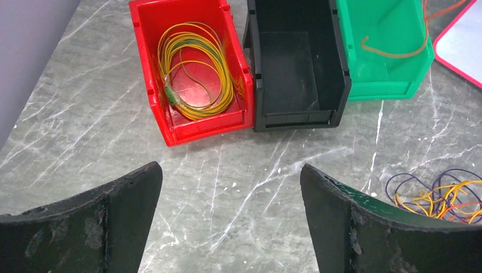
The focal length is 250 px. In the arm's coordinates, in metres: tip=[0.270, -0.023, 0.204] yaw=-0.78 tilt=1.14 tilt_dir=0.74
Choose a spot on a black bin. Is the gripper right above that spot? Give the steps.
Black bin: pixel (300, 71)
Spot straight below the gripper: (220, 185)
Offset right in the image ≈ 0.121 m
Offset up in the image ≈ 0.176 m
Image right, in the arm's axes = (cos(yaw), sin(yaw)) = (cos(-0.78), sin(-0.78)) = (0.711, -0.703)
Image up, in the arm's axes = (-sin(yaw), cos(yaw)) = (0.703, 0.711)
Move = offset right × image right + offset up × image up = 0.121 × (0.711, -0.703) + 0.176 × (0.703, 0.711) = (0.210, 0.040) m
New position = tip + move = (0.270, -0.023) + (0.210, 0.040) = (0.480, 0.017) m
Distance to move = √(0.210² + 0.040²) = 0.214 m
Lined up (within 0.02 m)? 0.214 ≥ 0.02, so no
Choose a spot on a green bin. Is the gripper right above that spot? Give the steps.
Green bin: pixel (397, 31)
Spot straight below the gripper: (220, 185)
Offset right in the image ≈ 0.263 m
Offset up in the image ≈ 0.231 m
Image right, in the arm's axes = (cos(yaw), sin(yaw)) = (cos(-0.78), sin(-0.78)) = (0.711, -0.703)
Image up, in the arm's axes = (-sin(yaw), cos(yaw)) = (0.703, 0.711)
Move = offset right × image right + offset up × image up = 0.263 × (0.711, -0.703) + 0.231 × (0.703, 0.711) = (0.349, -0.021) m
New position = tip + move = (0.270, -0.023) + (0.349, -0.021) = (0.619, -0.044) m
Distance to move = √(0.349² + (-0.021)²) = 0.350 m
Lined up (within 0.02 m)? 0.350 ≥ 0.02, so no
